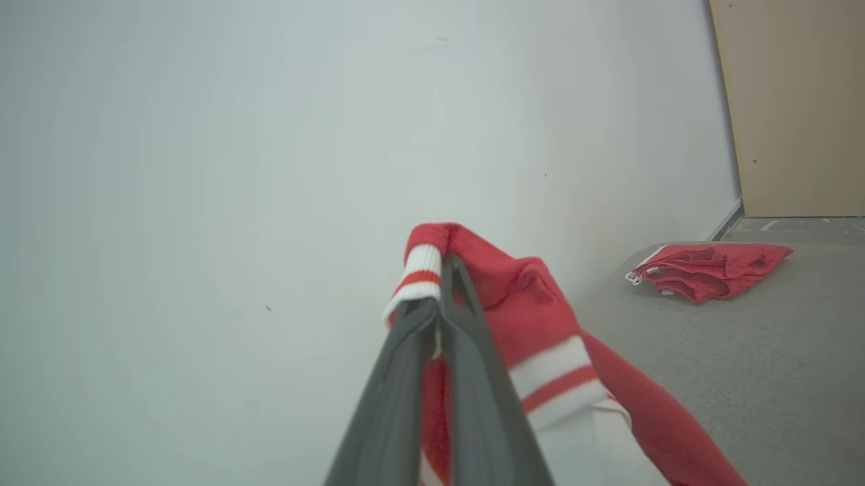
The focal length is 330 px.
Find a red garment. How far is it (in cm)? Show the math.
Location: (704, 272)
Endpoints: (709, 245), (710, 298)
Span in pixels = √((710 - 709)² + (298 - 245)²) = 53 px
True span ≈ 7.4 cm
Distance from the camera = focal length · true span / span in pixels = 330 · 7.4 / 53 = 46.1 cm
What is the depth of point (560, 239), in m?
0.734
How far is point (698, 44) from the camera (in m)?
1.009
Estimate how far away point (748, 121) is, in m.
1.055
